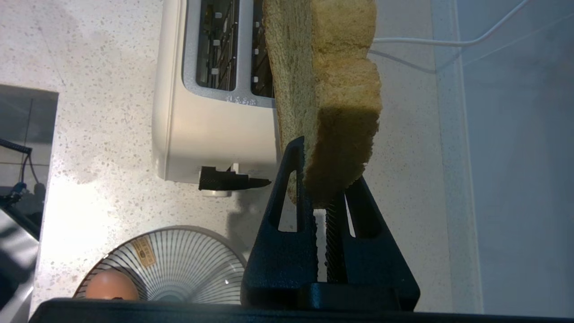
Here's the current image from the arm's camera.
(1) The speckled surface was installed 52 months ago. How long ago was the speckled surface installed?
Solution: 52 months ago.
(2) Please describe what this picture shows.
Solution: A black gripper holds bread beside a cream-coloured toaster on a pale speckled countertop, with a striped dish nearby.
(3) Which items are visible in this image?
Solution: Toaster, bread, black gripper, striped dish, brown egg-like object, white cable, speckled countertop.
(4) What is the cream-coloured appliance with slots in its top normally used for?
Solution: It is normally used for browning slices of bread with heat.
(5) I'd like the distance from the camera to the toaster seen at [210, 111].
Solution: 19.5 centimeters
